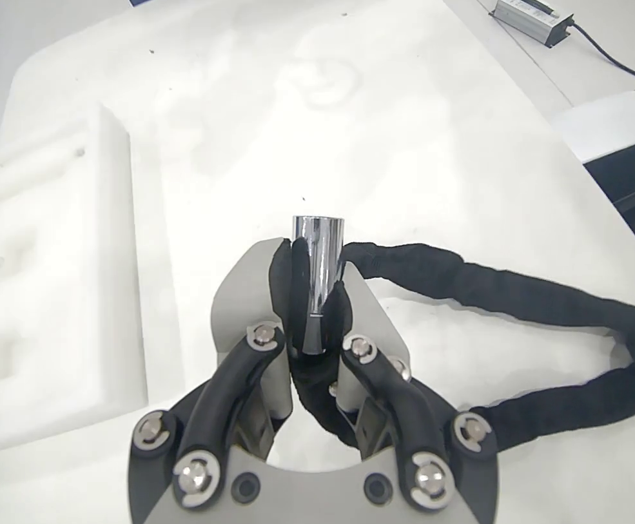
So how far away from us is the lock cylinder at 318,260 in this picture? roughly 10.9 cm
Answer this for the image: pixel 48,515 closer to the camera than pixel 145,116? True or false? true
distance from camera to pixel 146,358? roughly 23.9 cm
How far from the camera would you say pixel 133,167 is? roughly 32.3 cm
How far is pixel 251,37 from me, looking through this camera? roughly 37.9 cm
